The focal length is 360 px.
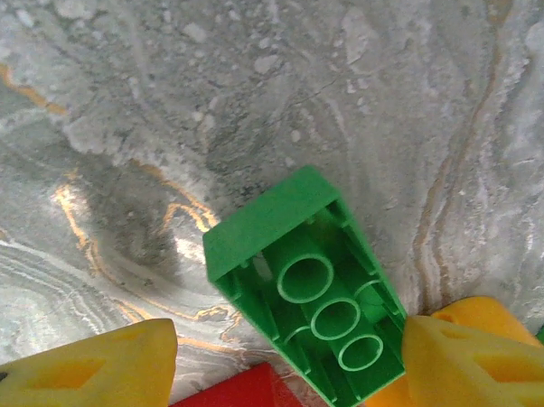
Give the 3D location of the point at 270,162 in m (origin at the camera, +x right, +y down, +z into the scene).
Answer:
(0.000, -0.010, 0.089)

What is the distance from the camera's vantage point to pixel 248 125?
8.4 cm

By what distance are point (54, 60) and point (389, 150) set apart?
0.259 ft

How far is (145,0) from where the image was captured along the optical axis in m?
0.07

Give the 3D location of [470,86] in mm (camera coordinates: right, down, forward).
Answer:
(50, -30, 87)

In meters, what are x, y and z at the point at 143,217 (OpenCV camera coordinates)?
(-0.033, 0.003, 0.091)

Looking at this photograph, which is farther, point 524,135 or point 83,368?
point 524,135

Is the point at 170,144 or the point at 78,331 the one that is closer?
the point at 170,144

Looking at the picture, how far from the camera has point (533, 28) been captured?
0.272 ft

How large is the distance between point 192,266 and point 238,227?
0.03 metres

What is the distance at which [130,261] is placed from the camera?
3.79 inches

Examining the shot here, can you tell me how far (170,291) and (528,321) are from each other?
0.14 m

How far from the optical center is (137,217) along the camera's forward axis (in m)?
0.09

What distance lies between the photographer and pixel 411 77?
0.08m

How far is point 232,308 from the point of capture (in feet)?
0.36

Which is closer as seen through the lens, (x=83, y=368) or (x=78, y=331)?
(x=83, y=368)

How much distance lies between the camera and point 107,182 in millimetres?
85

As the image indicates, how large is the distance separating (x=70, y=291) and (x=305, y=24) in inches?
3.60

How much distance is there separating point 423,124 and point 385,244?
0.122 ft

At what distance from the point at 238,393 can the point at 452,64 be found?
0.12 meters

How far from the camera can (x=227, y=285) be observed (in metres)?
0.08
